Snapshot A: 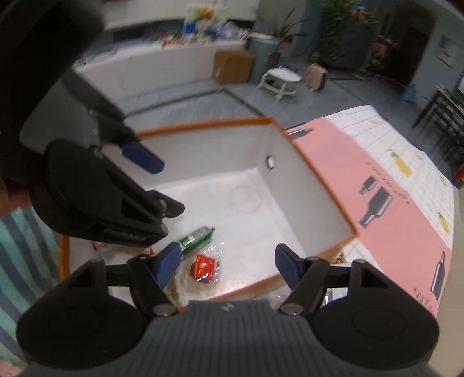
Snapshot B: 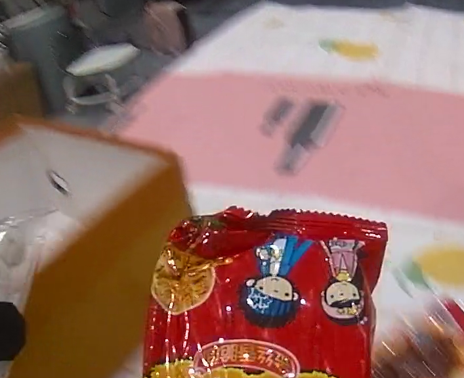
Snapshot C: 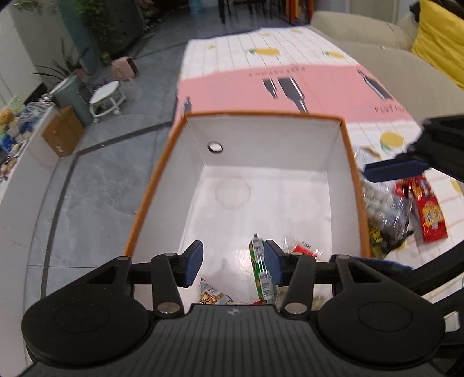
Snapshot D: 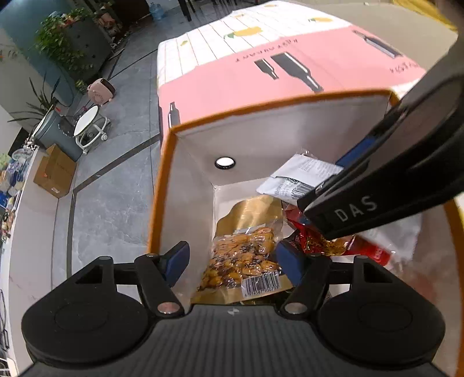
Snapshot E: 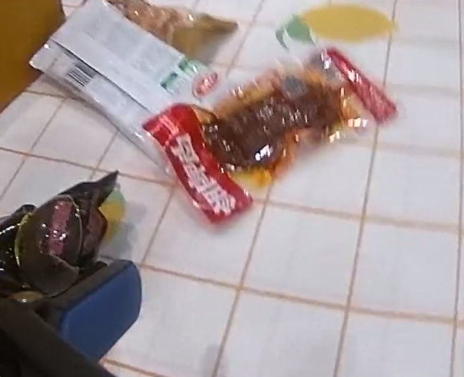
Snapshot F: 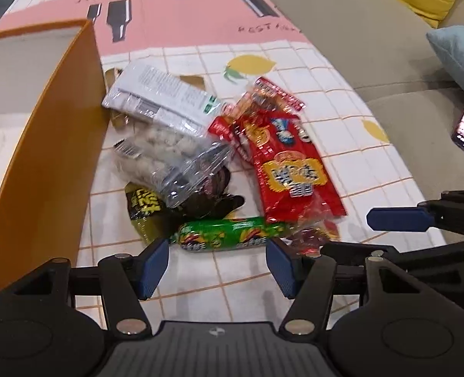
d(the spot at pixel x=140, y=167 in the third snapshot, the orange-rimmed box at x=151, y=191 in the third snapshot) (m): 0.834
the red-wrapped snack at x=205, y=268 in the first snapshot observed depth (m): 0.230
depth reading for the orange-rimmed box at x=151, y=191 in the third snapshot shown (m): 0.213
